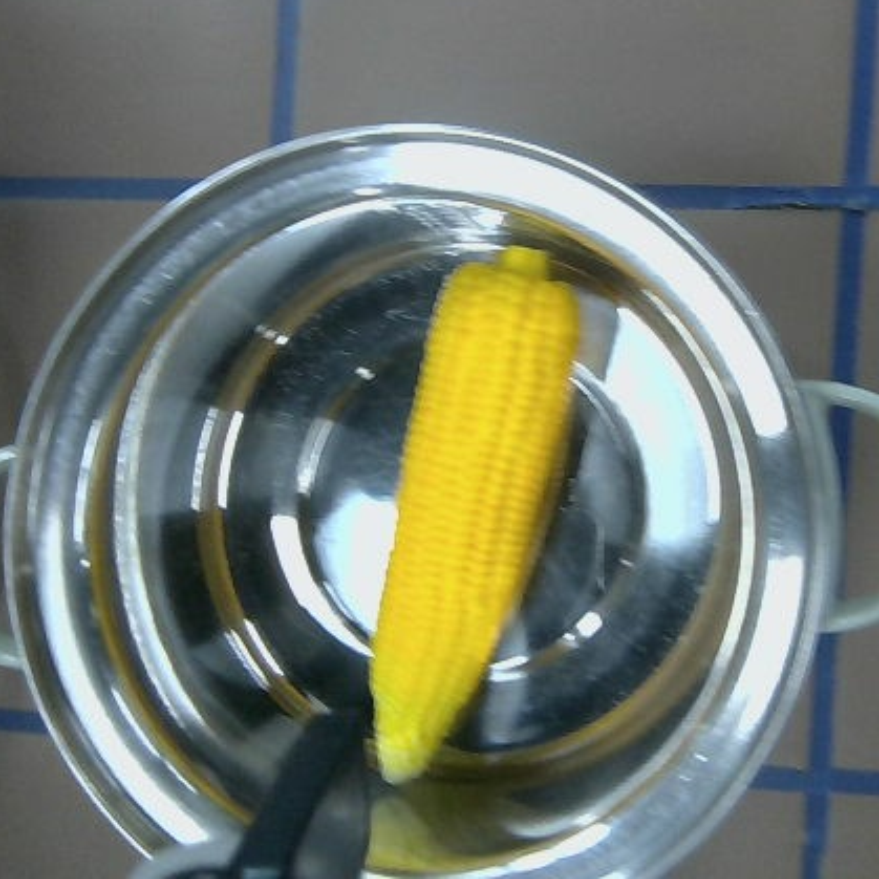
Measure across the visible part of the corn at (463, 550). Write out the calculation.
Physical size: about 18.2 cm
Endpoints: (415, 777), (528, 250)
Apparent size = sqrt((528 - 415)^2 + (777 - 250)^2) = 539 px
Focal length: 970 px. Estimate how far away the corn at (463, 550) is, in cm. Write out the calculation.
Distance = focal length * physical size / apparent size = 970 * 18.2 / 539 = 32.8 cm
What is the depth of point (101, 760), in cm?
28.1
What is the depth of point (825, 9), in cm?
39.5
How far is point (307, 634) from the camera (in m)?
0.36
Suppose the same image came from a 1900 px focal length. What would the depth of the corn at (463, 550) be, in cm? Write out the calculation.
Distance = focal length * physical size / apparent size = 1900 * 18.2 / 539 = 64.2 cm
